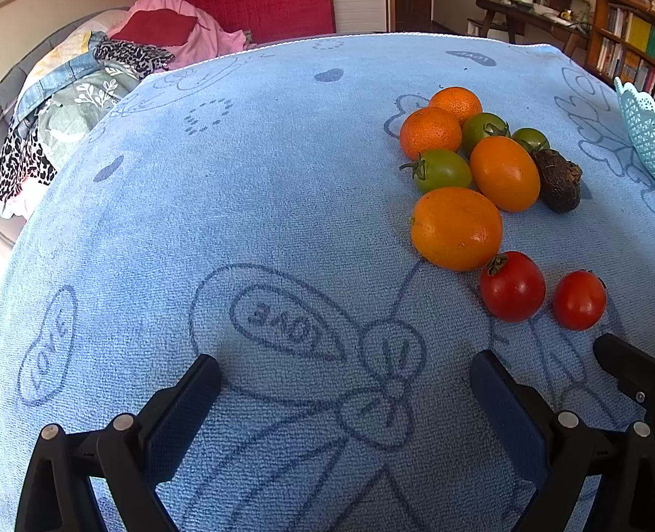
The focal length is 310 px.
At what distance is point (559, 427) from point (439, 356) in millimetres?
59

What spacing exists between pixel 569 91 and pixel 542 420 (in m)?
0.413

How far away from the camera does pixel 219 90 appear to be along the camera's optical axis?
0.283m

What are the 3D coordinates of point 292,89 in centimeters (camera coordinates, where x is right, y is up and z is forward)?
(-3.6, 17.0, 26.1)

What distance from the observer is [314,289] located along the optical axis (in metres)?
0.135

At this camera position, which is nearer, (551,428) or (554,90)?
(551,428)

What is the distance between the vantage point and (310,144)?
20.0cm

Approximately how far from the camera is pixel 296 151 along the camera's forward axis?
0.642ft

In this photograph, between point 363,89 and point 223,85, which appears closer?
point 363,89

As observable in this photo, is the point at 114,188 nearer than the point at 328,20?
Yes

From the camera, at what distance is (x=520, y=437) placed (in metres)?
0.064

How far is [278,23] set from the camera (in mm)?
2187

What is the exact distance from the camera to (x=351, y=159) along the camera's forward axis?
7.32 inches

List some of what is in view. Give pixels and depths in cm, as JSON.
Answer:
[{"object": "dark brown fruit", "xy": [559, 180], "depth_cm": 12.8}, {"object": "blue towel", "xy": [273, 199], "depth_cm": 16.9}]

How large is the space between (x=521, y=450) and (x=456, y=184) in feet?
0.415

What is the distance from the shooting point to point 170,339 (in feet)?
0.403

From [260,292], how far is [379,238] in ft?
0.204

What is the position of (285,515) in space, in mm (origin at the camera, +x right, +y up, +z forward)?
(-16, -87, 80)
